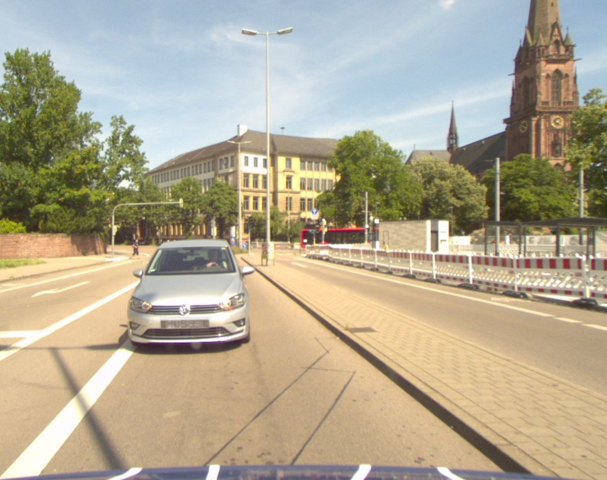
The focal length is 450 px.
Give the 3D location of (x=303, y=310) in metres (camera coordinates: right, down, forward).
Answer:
(-0.11, 1.52, 9.72)

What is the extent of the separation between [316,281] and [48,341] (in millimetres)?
11587

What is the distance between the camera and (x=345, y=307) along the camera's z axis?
10.3 m

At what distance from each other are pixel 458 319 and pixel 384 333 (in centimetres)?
293

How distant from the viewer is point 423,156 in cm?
8559

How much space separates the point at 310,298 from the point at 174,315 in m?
5.96

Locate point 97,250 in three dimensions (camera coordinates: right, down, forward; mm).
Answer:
(-23056, 1148, 46069)

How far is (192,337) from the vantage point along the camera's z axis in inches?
222

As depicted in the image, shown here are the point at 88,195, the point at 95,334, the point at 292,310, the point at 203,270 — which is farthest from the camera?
the point at 88,195

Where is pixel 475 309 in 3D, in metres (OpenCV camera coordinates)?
(3.89, 1.65, 11.58)

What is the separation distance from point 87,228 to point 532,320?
40.3 metres

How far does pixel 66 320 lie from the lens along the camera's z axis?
9.00 metres

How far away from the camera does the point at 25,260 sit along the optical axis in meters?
29.6

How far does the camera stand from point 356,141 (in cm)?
7953

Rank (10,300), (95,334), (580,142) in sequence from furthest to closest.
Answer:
(580,142) → (10,300) → (95,334)

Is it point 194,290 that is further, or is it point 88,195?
point 88,195

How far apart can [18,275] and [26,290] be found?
20.9ft

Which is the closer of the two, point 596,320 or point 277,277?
point 596,320

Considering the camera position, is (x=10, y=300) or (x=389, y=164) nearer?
(x=10, y=300)

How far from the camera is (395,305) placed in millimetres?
11636

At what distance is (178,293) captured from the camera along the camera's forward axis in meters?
6.17

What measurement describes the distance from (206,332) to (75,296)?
8.93 metres

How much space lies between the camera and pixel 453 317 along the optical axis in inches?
402
